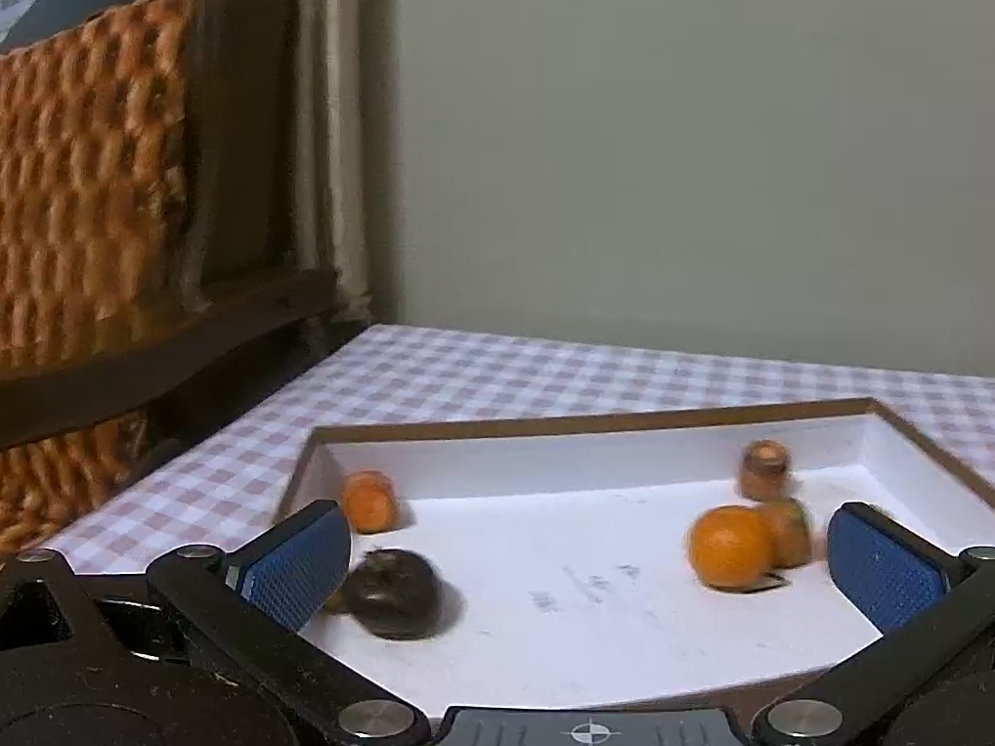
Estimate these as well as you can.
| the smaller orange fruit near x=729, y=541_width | 3.8 cm |
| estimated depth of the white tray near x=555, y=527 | 36.6 cm |
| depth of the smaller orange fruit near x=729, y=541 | 30.8 cm |
